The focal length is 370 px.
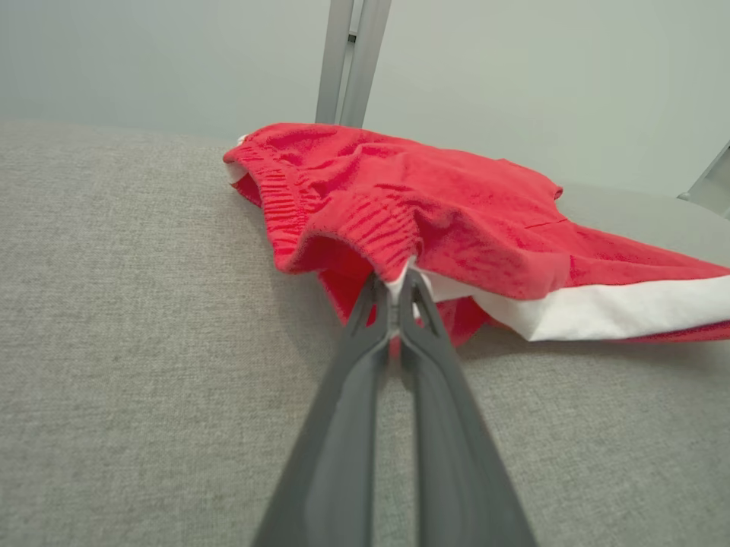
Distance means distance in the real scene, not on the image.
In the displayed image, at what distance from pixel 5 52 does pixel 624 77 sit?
960 millimetres

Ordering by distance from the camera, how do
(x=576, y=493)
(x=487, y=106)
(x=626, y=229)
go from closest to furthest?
(x=576, y=493) < (x=626, y=229) < (x=487, y=106)

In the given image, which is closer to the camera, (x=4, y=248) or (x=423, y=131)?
(x=4, y=248)

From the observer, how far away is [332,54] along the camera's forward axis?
1.774 ft

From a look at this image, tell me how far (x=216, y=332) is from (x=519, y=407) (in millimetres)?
132

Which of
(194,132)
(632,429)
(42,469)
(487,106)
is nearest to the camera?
(42,469)

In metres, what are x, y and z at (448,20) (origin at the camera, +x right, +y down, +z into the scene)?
(0.123, -0.375, 0.525)

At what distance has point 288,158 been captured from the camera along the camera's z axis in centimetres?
21.6

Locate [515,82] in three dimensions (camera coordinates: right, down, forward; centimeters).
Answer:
(25.9, -32.9, 61.1)

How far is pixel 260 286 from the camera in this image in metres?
0.18

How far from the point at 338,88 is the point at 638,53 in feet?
1.78

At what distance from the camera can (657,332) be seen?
18.9 centimetres

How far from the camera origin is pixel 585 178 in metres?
0.80

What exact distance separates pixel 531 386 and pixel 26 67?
2.227 ft

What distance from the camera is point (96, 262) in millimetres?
169

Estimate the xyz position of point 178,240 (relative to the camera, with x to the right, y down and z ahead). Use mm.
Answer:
(-93, -17, 190)

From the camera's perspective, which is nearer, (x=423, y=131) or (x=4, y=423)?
(x=4, y=423)

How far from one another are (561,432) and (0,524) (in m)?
0.19

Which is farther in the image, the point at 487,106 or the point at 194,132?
the point at 487,106

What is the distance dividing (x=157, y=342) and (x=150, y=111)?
529 millimetres

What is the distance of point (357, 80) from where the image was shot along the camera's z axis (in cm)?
56.6

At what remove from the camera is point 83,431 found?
120mm

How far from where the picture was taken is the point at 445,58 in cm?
56.2
